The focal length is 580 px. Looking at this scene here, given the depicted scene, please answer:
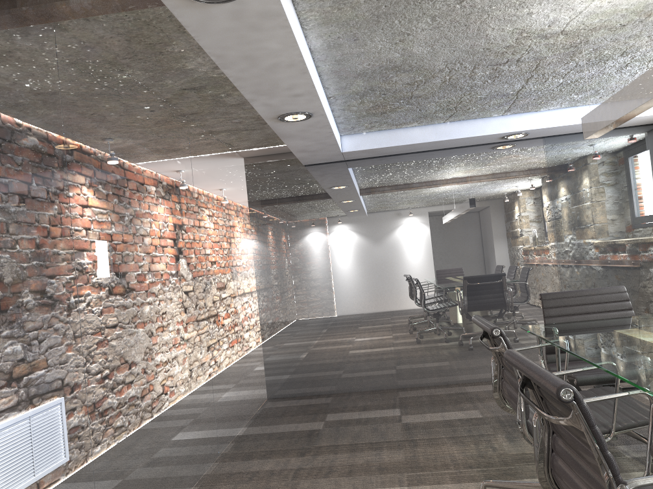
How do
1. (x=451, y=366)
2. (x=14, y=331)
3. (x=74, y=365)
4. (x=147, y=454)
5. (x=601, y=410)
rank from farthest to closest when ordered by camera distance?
(x=451, y=366) → (x=147, y=454) → (x=601, y=410) → (x=74, y=365) → (x=14, y=331)

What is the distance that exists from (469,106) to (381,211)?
1.25 meters

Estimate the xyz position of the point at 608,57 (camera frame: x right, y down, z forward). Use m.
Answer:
(1.63, -1.08, 3.32)

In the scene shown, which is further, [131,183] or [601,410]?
[131,183]

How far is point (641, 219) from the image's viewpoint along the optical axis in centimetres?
476

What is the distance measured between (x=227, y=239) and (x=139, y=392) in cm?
186

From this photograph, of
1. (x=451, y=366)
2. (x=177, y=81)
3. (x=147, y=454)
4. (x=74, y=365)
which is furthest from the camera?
(x=451, y=366)

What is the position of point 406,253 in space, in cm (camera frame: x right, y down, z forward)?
(69, 8, 497)

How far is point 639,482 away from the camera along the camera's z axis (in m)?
1.08

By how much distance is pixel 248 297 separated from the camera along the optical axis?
4.77m

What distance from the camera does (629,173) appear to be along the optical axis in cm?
478

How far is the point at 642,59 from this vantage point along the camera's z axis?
11.2 feet

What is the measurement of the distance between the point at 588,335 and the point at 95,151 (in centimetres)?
223

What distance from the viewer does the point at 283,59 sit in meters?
2.45

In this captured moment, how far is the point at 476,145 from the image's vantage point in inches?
194

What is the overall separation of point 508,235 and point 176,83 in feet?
10.1

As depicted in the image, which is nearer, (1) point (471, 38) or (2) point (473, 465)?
(1) point (471, 38)

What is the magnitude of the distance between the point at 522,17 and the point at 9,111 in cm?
214

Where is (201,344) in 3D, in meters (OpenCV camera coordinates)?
(-0.76, 0.61, 3.47)

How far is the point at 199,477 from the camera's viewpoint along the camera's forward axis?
3.21 meters

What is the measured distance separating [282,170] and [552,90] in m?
2.29

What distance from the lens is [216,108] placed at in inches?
139

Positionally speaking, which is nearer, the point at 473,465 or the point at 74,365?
the point at 74,365
